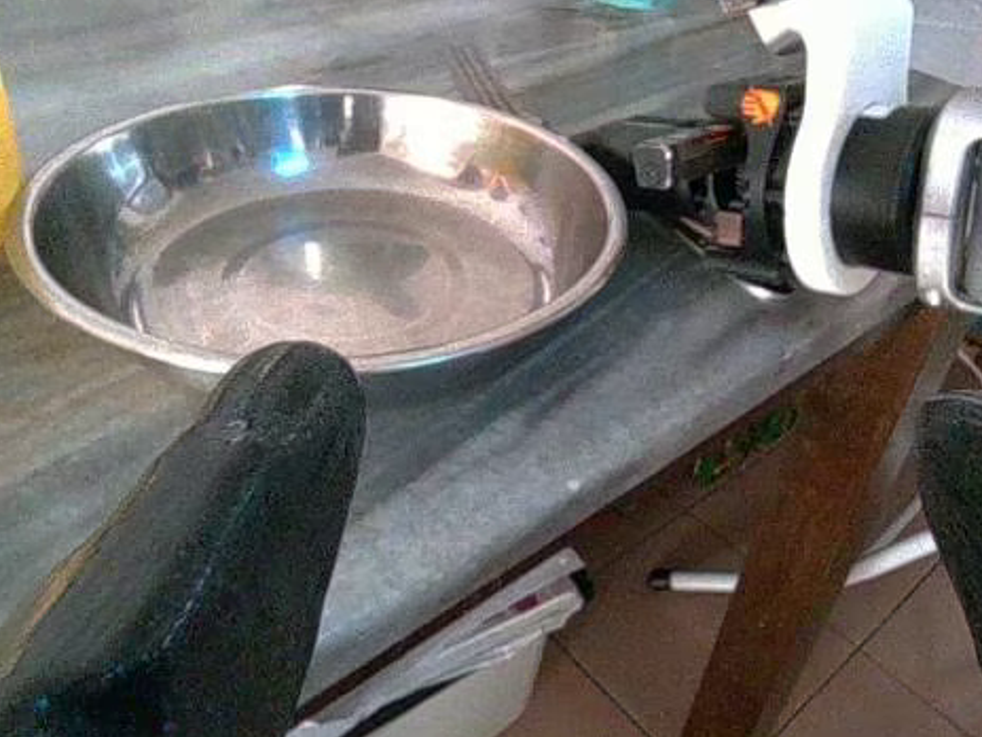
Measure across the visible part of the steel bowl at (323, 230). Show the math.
Actual size: about 15.4 cm
Endpoints: (16, 226), (627, 234)
Size in pixels = sqrt((627 - 16)^2 + (234 - 226)^2) = 611 px
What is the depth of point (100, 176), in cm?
23.8
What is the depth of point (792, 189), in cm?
24.6
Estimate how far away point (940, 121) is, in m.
0.222
